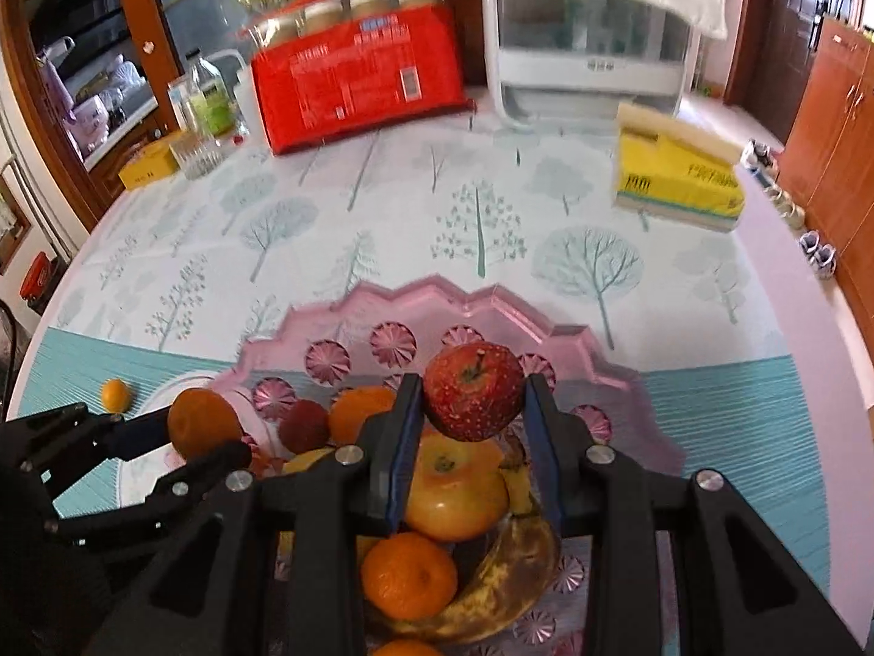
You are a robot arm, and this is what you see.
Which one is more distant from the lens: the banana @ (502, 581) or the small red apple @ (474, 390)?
The banana.

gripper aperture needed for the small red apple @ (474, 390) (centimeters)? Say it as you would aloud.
Three centimetres.

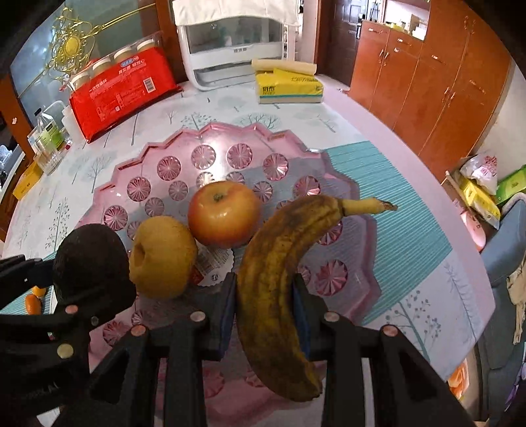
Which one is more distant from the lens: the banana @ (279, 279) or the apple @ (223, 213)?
The apple.

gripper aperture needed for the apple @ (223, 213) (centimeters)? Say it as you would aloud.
Six centimetres.

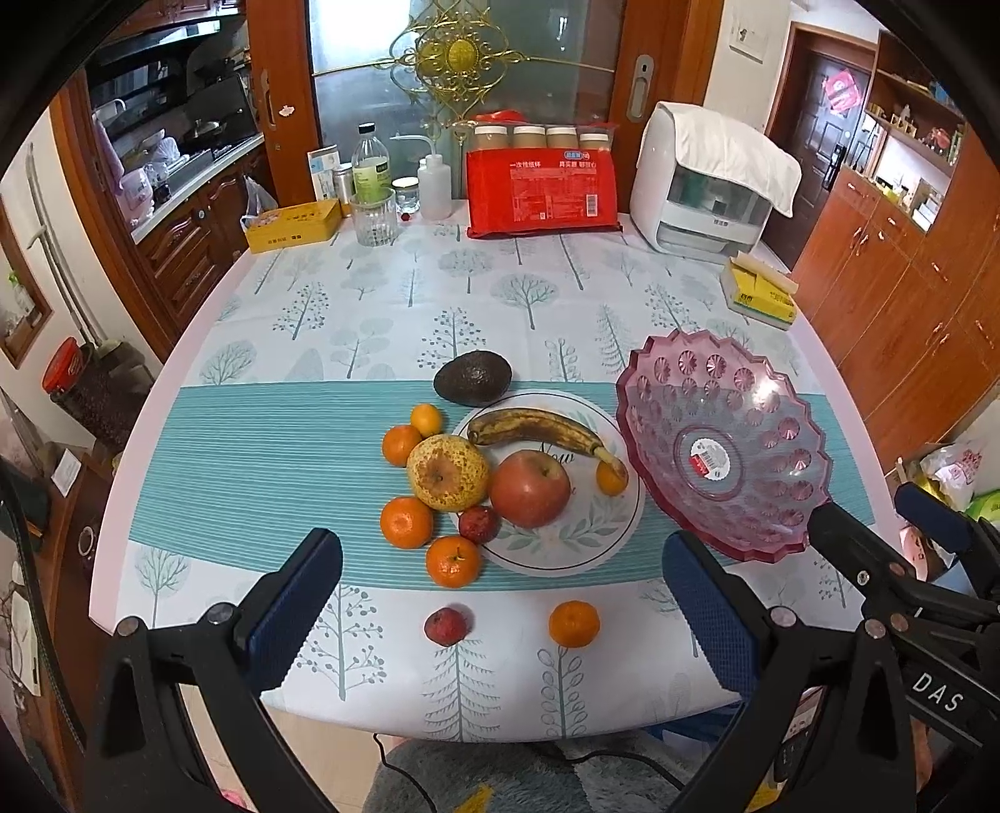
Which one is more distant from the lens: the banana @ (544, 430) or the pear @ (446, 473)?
The banana.

